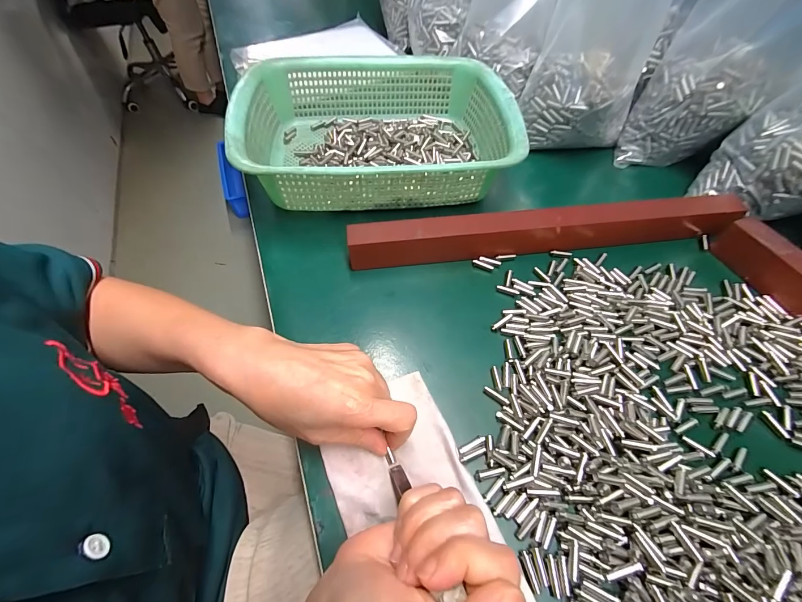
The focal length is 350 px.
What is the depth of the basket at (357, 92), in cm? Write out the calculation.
Edges: (223, 141), (528, 135)
Real span ≈ 34.8 cm
Span in the image = √((528 − 223)² + (141 − 135)²) = 305 px
Depth = focal length × real span / span in the image = 350 × 34.8 / 305 = 39.9 cm
